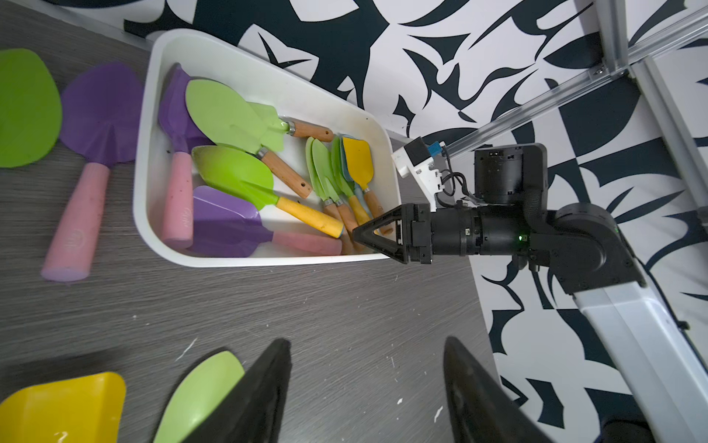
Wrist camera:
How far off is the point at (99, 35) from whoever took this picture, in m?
Roughly 0.277 metres
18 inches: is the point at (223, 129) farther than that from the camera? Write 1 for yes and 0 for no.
0
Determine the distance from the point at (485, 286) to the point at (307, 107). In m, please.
Roughly 0.690 metres
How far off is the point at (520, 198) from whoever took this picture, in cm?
Roughly 25.9 centimetres
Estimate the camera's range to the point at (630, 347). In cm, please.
Roughly 23.2 centimetres
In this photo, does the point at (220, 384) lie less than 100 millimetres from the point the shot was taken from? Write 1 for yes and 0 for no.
0
